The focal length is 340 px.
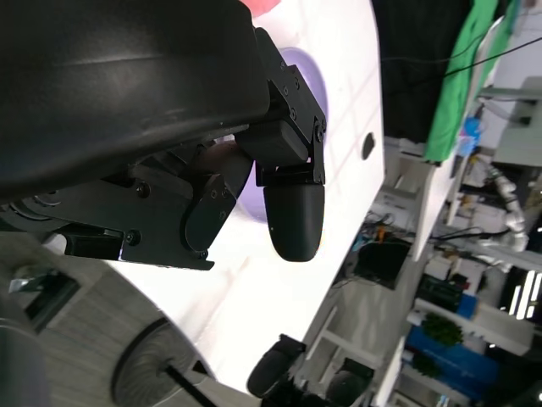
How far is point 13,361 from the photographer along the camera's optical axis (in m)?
0.339

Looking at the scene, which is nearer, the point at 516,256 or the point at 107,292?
the point at 107,292

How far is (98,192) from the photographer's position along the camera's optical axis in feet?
0.248

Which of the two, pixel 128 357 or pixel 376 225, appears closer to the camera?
pixel 128 357

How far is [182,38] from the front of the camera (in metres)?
0.065

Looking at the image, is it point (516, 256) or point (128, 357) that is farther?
point (516, 256)

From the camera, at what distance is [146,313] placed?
1.248 meters

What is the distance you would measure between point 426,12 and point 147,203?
2.895 feet

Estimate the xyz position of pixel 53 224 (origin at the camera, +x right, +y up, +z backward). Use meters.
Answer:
(-0.047, -0.004, -0.071)

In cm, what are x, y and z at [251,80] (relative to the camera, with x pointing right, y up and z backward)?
(-0.6, 3.1, -8.3)

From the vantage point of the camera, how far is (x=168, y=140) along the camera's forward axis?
6.3 centimetres

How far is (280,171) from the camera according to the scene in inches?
5.31

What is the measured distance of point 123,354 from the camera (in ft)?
3.988

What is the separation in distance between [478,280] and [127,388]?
176.77 inches

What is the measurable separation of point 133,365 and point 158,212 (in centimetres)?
138.5

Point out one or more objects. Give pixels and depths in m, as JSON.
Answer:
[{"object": "plate", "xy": [314, 78], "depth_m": 0.412}]

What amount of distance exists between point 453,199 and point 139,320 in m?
2.404

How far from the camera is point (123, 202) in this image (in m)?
0.081
